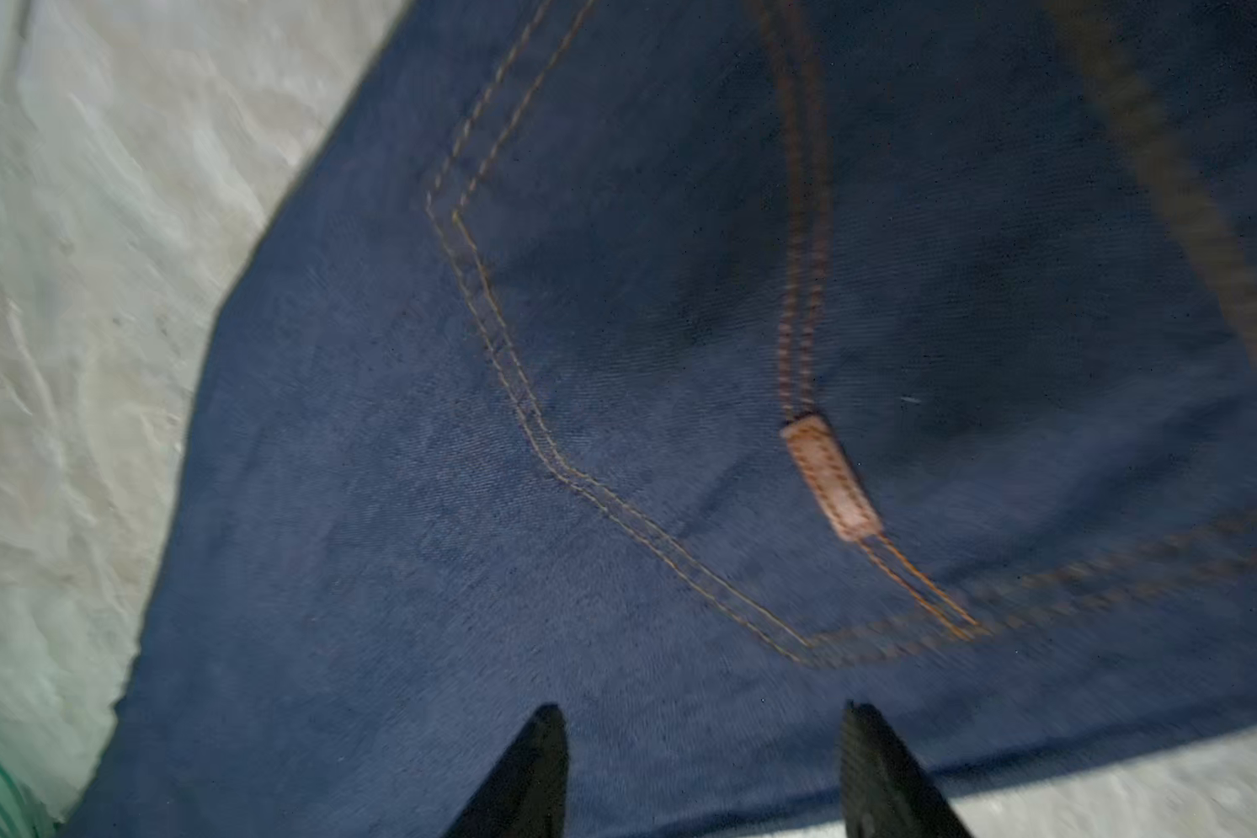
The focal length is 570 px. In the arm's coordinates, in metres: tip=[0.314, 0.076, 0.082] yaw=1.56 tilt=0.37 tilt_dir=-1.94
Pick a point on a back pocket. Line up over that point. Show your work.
Back pocket: at (659, 351)
Spot straight below the gripper: (769, 542)
Offset right in the image ≈ -0.030 m
Offset up in the image ≈ 0.046 m
Image right, in the arm's axes = (cos(yaw), sin(yaw)) = (cos(1.56), sin(1.56)) = (0.011, 1.000)
Image up, in the arm's axes = (-sin(yaw), cos(yaw)) = (-1.000, 0.011)
Move = offset right × image right + offset up × image up = -0.030 × (0.011, 1.000) + 0.046 × (-1.000, 0.011) = (-0.046, -0.029) m
Goal = tip + move = (0.314, 0.076) + (-0.046, -0.029) = (0.268, 0.047) m
Length of the move = √((-0.046)² + (-0.029)²) = 0.054 m
Lined up already (within 0.02 m)? 0.054 ≥ 0.02, so no
